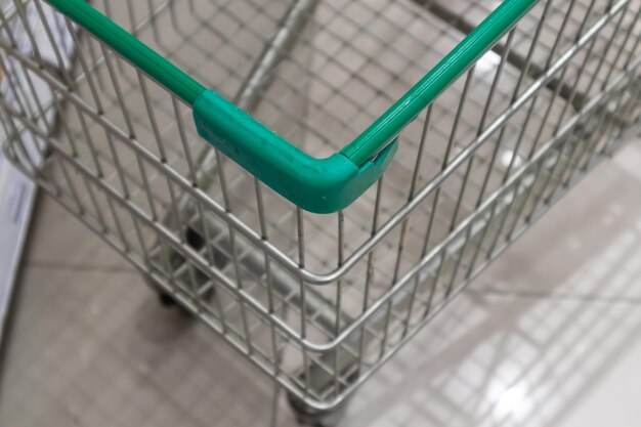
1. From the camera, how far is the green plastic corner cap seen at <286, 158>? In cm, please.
97.7
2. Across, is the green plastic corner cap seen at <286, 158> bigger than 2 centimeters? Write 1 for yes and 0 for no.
1
